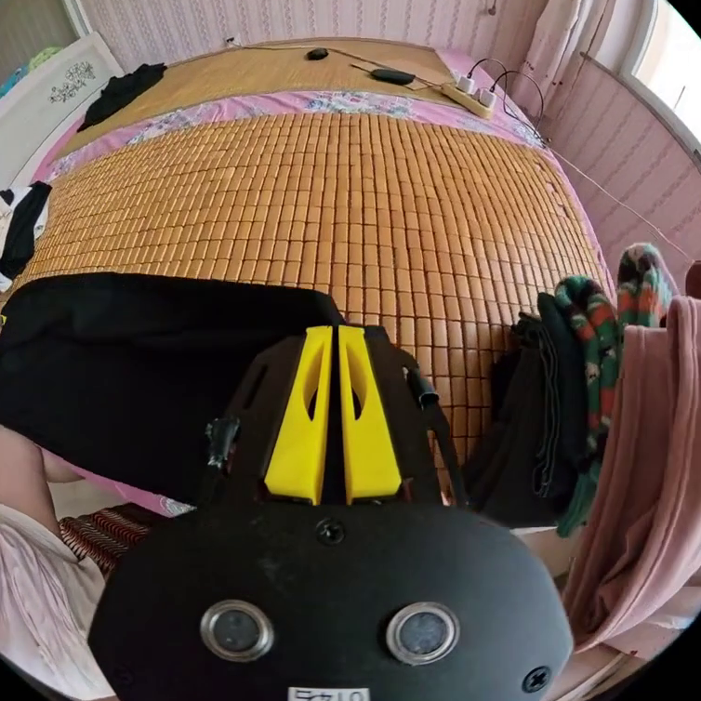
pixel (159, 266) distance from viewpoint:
35.7 centimeters.
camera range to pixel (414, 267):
37.0 centimeters.
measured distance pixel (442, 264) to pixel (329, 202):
21.5 centimeters.
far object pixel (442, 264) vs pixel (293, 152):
Pixel (293, 152).
